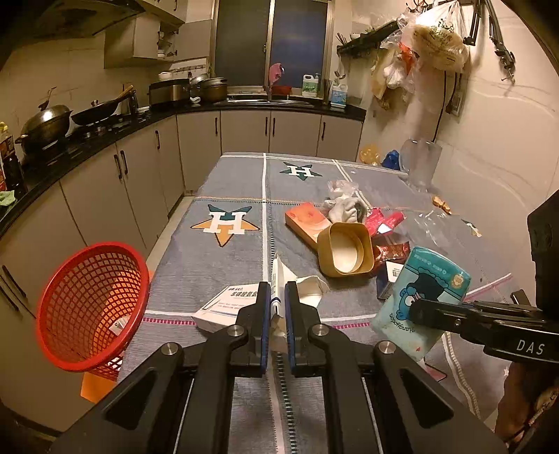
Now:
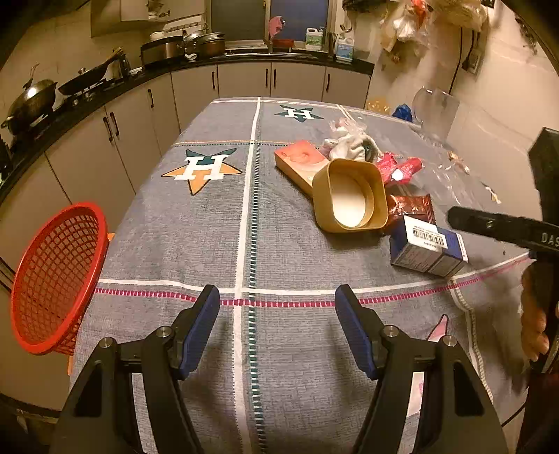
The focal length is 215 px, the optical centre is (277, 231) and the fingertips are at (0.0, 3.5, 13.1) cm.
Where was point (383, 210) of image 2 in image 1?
[370, 258]
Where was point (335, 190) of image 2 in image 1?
[334, 245]
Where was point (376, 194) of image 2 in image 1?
[365, 247]
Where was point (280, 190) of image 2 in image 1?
[290, 244]
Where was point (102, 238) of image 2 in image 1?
[145, 277]
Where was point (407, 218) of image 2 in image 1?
[389, 263]
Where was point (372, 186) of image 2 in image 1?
[362, 241]
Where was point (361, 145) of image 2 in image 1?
[354, 207]
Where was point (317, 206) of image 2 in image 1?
[320, 257]
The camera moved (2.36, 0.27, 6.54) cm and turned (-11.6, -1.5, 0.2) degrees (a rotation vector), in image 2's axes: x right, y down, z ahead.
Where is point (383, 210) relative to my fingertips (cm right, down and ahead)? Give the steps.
Same point in image 1: (370, 258)
Lens distortion: small
Without the rotation = (370, 258) rotated by (11.6, 1.5, -0.2) degrees = (376, 214)
Parallax in x = 376 − 383 = -7 px, too small to triangulate
Depth by eye ≈ 18.6 cm
Right of the camera ≈ 10.0 cm
Down from the camera ≈ -2.0 cm
Offset = (right, down, depth) − fingertips = (10.0, -2.0, 18.6) − (0.0, 3.5, 13.1) = (10.0, -5.5, 5.5) cm
Would the fingertips close on that exact spot? no
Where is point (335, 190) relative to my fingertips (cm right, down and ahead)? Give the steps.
Same point in image 1: (334, 245)
Lens distortion: too large to triangulate
Depth by eye ≈ 19.1 cm
Right of the camera ≈ 5.4 cm
Down from the camera ≈ -3.8 cm
Offset = (right, down, depth) − fingertips = (5.4, -3.8, 19.1) − (0.0, 3.5, 13.1) = (5.4, -7.3, 6.0) cm
Would the fingertips close on that exact spot? no
